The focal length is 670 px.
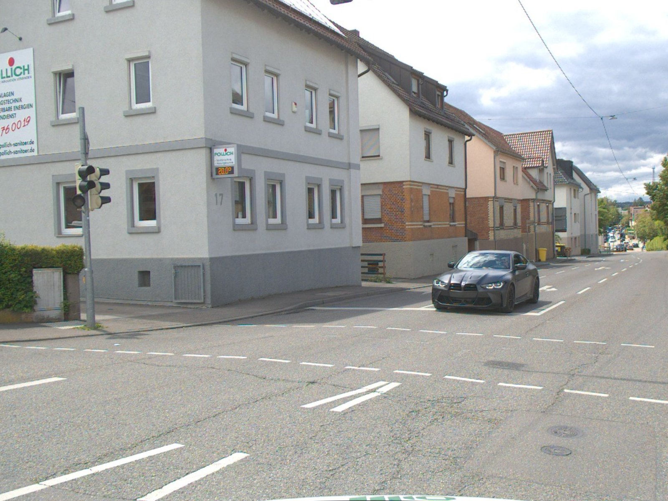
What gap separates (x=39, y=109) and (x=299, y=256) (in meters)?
8.85

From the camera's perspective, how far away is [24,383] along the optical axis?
8.11 meters

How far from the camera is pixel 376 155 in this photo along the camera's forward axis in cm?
3167

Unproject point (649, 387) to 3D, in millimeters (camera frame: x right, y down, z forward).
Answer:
(3507, 1456, 7350)

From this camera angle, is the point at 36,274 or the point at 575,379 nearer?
the point at 575,379

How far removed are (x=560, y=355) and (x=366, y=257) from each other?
2251cm

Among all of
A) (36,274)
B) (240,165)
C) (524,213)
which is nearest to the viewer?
(36,274)

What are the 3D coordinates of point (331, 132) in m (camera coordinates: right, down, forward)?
(-0.08, -4.05, 24.20)

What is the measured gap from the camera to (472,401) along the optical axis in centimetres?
671

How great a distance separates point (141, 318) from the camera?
15.9 m

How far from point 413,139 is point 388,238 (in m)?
4.55

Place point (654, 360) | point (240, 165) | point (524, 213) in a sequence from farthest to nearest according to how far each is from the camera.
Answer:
1. point (524, 213)
2. point (240, 165)
3. point (654, 360)

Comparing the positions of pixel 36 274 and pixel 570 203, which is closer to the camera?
pixel 36 274

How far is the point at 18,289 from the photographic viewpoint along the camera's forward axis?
14.3 metres

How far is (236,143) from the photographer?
19.0 metres

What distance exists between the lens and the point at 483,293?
15326mm

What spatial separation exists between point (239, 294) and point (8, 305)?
6160 mm

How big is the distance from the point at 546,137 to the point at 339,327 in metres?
53.3

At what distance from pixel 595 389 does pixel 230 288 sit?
12737 millimetres

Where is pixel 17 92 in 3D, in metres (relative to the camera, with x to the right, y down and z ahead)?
(-9.57, -4.57, 20.90)

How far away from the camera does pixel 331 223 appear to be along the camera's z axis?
23873mm

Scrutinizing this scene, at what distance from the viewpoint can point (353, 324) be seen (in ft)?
45.0

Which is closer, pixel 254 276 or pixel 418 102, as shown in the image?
pixel 254 276
